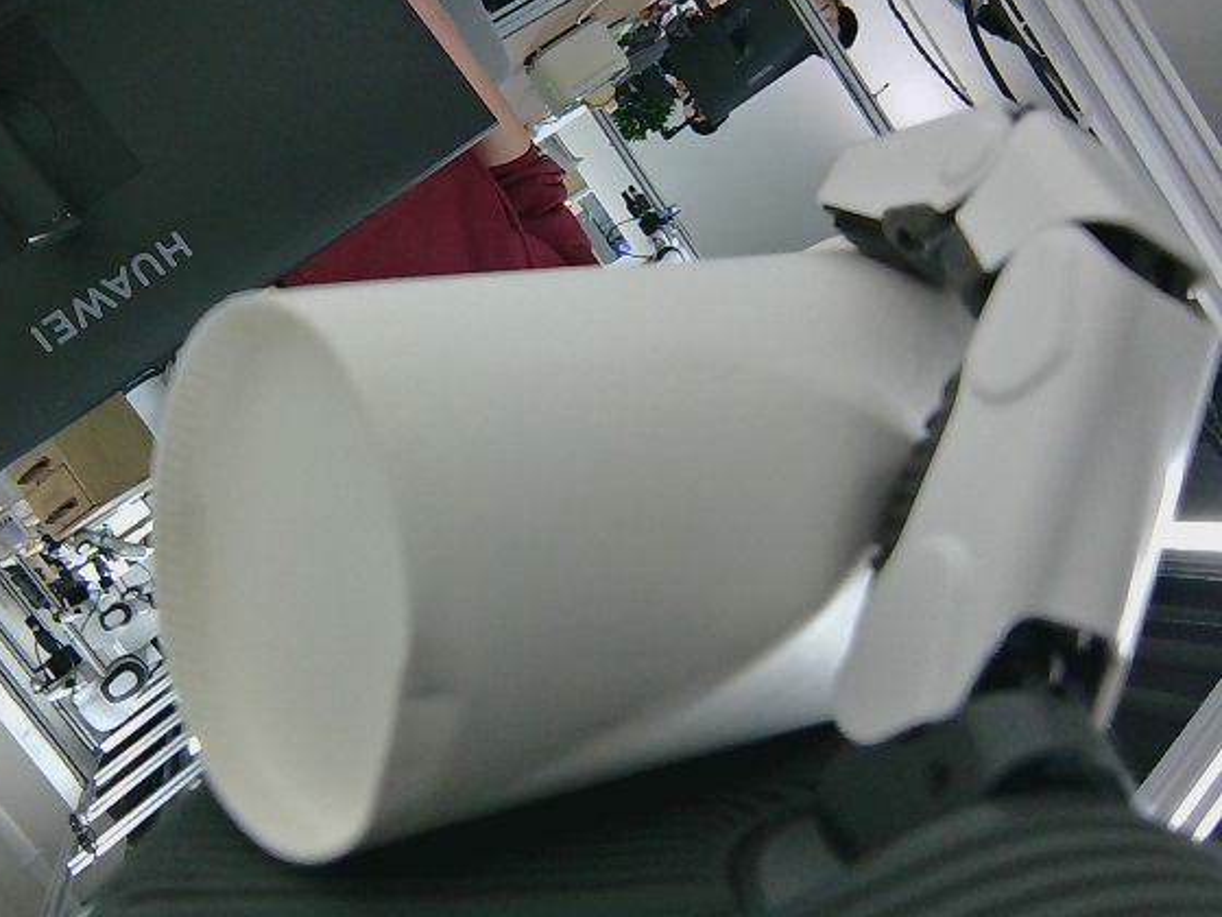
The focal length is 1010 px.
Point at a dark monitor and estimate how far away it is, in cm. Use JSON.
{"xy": [206, 64], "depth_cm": 63.8}
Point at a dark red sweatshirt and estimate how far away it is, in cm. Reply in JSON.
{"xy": [472, 219], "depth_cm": 132.7}
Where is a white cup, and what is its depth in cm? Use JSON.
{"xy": [507, 540], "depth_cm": 8.9}
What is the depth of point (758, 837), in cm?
9.4
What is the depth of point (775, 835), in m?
0.09
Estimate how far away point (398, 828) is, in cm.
9.3
